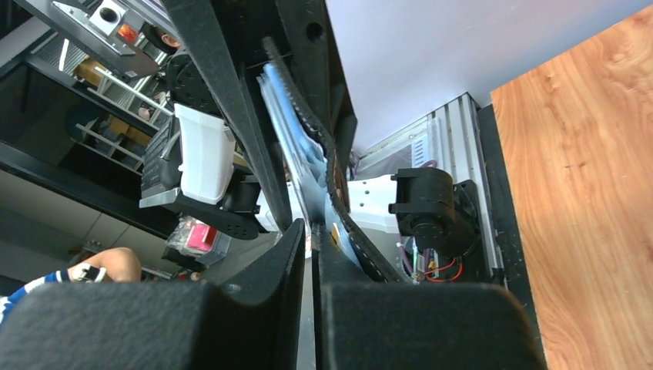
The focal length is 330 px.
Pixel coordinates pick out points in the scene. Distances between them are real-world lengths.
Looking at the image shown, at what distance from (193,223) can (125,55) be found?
10.558 ft

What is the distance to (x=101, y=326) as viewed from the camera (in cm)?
3.1

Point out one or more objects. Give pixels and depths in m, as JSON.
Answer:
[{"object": "card holder", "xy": [304, 147], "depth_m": 0.140}]

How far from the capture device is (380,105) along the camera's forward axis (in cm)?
69.3

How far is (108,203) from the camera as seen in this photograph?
3.731 metres

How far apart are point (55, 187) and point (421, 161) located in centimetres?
409.9

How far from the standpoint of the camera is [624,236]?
1.119ft

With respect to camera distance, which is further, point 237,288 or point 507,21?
point 507,21

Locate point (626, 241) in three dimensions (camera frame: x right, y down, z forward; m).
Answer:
(0.312, 0.060, 0.338)

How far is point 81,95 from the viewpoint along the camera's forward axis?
155.13 inches

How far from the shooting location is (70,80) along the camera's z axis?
12.501 feet

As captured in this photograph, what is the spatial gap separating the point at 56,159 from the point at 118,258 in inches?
142.88

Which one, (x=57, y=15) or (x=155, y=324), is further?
(x=57, y=15)

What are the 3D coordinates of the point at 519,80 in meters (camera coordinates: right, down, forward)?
(0.331, -0.173, 0.555)

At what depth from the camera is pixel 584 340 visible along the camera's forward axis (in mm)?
324

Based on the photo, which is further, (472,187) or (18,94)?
(18,94)

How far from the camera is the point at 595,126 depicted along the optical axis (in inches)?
16.54

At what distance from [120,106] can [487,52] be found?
4.447m
